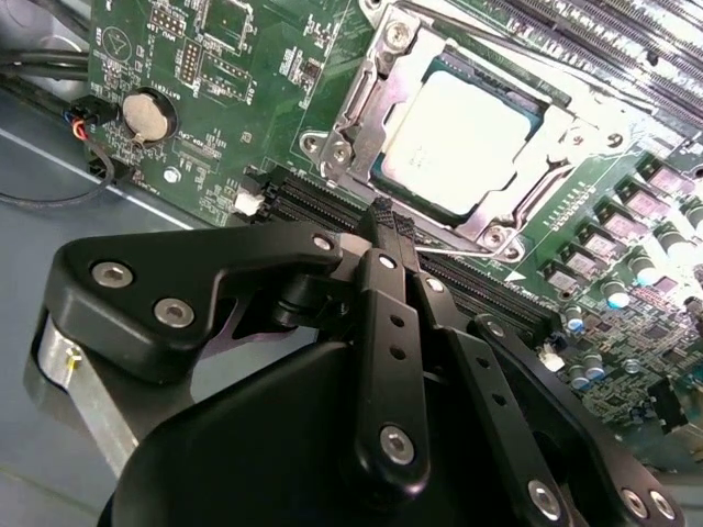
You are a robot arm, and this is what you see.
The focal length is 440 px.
[request] Would you say point (x=173, y=298) sits under 0.1 m away from the camera?
[reply] Yes.
[request] Can you measure point (x=672, y=92) to point (x=173, y=298)?
[reply] Approximately 0.156 m.
[request] Is point (x=48, y=423) in excess of 0.28 m from the lens?
[reply] No.
[request] Compared with point (x=347, y=337), is point (x=672, y=92) closer to the camera?
[reply] No.
